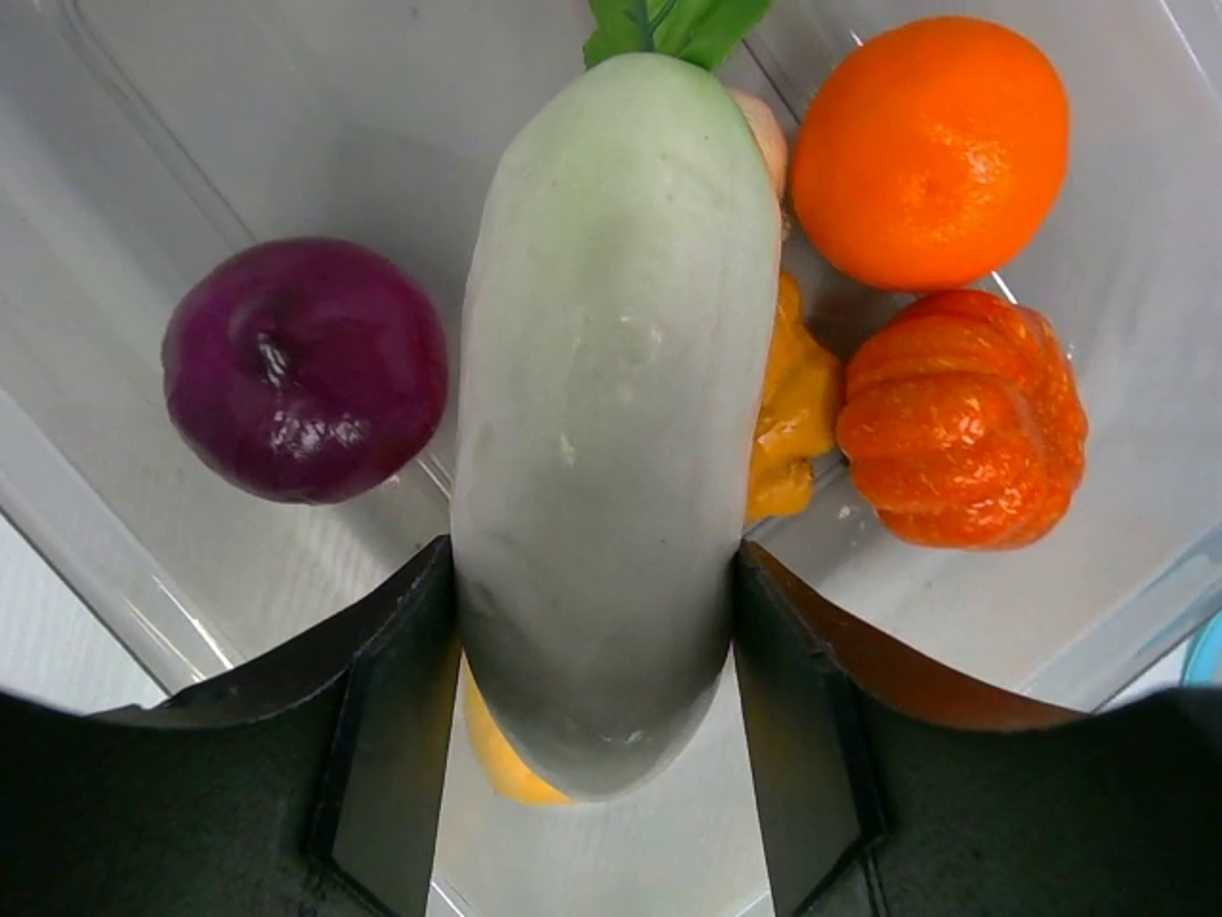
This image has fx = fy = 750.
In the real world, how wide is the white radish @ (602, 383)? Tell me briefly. 51 millimeters wide.
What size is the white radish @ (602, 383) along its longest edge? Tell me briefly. Best guess, 125 millimeters.
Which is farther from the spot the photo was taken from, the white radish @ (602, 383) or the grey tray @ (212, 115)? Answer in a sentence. The grey tray lies farther out.
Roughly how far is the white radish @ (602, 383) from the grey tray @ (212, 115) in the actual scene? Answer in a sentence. My estimate is 218 millimeters.
